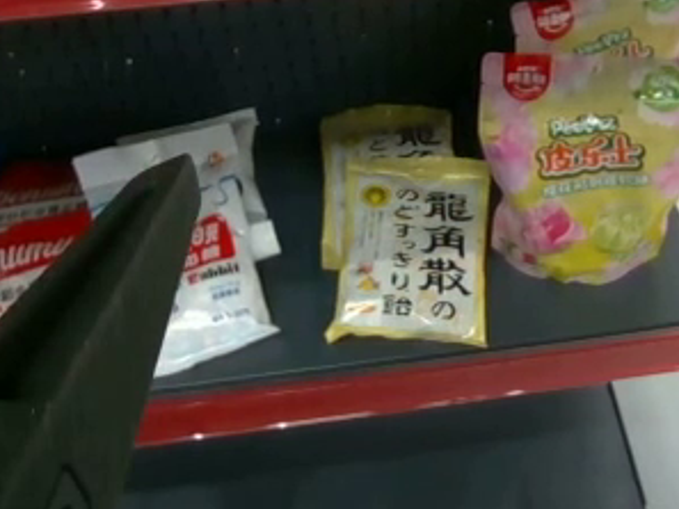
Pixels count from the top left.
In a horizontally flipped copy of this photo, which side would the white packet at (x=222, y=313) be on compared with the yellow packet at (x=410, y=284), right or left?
right
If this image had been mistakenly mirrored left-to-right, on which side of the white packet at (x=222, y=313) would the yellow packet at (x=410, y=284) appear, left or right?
left
